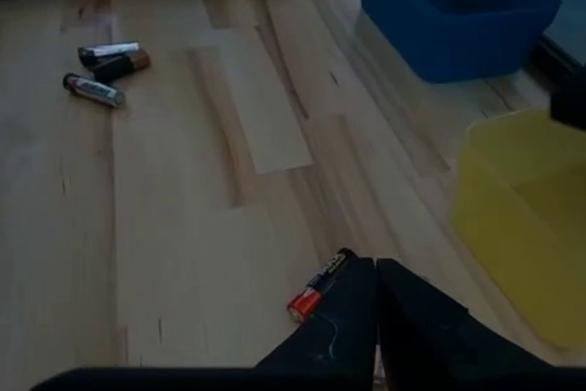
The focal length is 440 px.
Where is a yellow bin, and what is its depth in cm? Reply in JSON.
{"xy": [525, 166], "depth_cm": 29.9}
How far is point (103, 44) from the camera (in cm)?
39.3
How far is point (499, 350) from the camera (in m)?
0.062
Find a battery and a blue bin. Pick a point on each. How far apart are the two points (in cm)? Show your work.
Battery: at (84, 87), depth ≈ 33.4 cm
Blue bin: at (466, 20), depth ≈ 34.4 cm
Offset across the image ≈ 30.4 cm
Depth offset = 34.4 − 33.4 = 1.0 cm
Total distance = √(offset across the image² + depth offset²) = √(30.4² + 1.0²) = 30.4 cm
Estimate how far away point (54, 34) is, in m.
0.399
